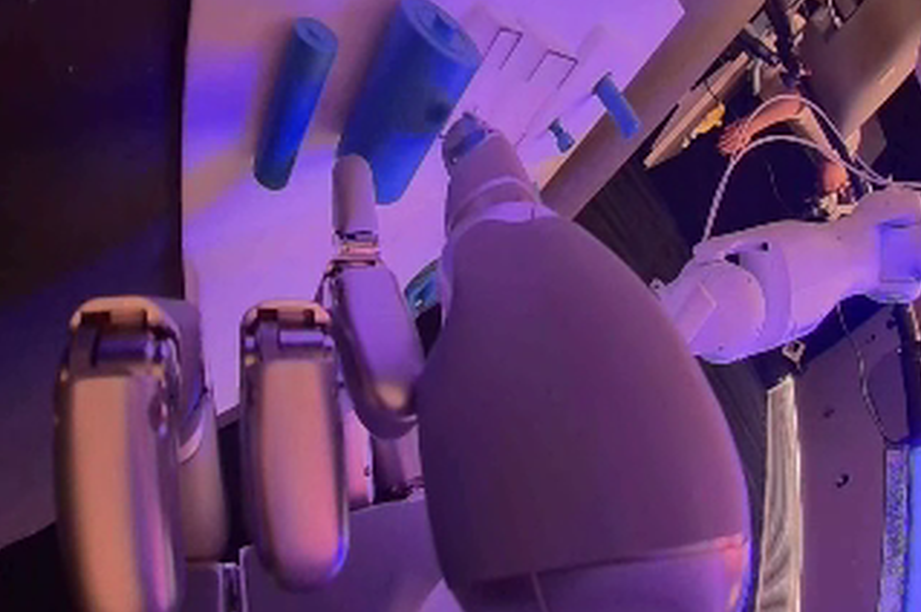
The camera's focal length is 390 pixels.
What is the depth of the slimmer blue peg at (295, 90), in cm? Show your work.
Actual size ≈ 4.8 cm
Opposite edges: (263, 187), (318, 22)
Size in the image = √((318 - 263)² + (187 - 22)²) = 174 px
Depth = focal length · actual size / size in the image = 390 · 4.8 / 174 = 10.8 cm
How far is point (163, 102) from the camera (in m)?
0.094
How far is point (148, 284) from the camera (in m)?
0.139
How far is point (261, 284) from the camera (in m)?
0.199
